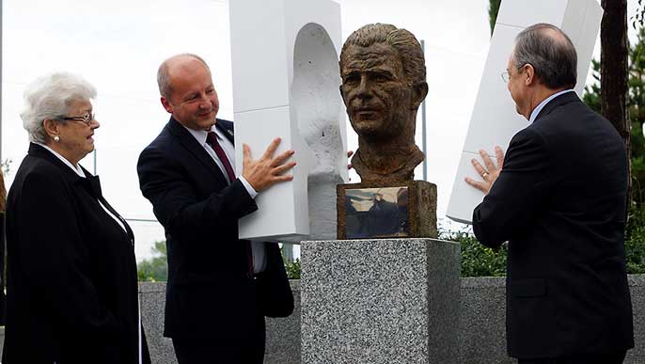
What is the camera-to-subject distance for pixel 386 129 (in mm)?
5043

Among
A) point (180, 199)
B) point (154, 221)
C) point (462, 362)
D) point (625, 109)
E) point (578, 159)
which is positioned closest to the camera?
point (578, 159)

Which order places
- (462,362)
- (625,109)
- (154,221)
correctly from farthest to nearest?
1. (154,221)
2. (625,109)
3. (462,362)

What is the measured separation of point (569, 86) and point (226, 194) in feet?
5.27

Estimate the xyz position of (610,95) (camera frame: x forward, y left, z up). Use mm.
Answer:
(8594, -2295, 689)

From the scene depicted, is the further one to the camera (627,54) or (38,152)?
(627,54)

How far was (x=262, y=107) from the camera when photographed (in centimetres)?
514

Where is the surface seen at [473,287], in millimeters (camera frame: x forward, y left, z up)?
(6449, -902, -629)

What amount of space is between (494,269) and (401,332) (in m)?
2.49

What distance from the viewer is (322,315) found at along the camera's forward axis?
4.96 metres

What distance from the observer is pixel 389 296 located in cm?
482

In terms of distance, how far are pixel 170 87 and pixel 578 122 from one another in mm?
1996

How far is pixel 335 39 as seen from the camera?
5629mm

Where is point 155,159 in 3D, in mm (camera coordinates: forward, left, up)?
(5156, 797, 108)

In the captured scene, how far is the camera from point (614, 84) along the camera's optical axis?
8.59 m

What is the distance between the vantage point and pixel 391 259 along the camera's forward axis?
189 inches

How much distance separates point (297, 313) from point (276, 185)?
7.26ft

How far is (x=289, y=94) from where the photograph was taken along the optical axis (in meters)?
5.07

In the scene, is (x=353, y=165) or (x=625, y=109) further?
(x=625, y=109)

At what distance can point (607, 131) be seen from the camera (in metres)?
4.28

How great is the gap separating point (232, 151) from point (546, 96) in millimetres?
1756

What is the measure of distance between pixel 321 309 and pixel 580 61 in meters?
1.75

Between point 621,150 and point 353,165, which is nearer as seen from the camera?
point 621,150
